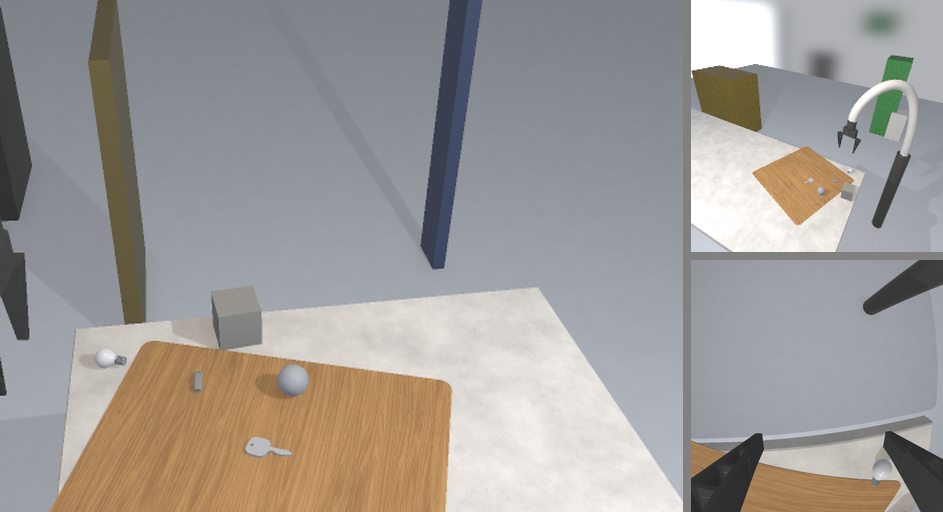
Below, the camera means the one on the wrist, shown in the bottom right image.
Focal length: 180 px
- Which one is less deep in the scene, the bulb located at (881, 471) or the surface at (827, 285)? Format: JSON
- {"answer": "bulb located at (881, 471)"}
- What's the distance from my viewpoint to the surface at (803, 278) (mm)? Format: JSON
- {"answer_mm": 842}
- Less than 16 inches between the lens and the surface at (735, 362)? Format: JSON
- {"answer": false}
